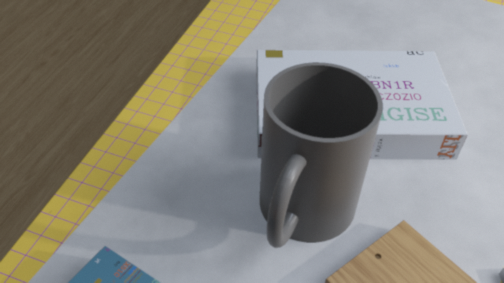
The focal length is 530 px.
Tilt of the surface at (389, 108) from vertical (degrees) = 90 degrees
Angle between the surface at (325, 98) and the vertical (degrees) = 0 degrees
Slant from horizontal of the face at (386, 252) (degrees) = 0 degrees
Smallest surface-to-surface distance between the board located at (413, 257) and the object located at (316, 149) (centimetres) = 2.4 centimetres
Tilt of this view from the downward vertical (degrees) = 43 degrees
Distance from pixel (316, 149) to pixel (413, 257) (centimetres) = 11.0 centimetres
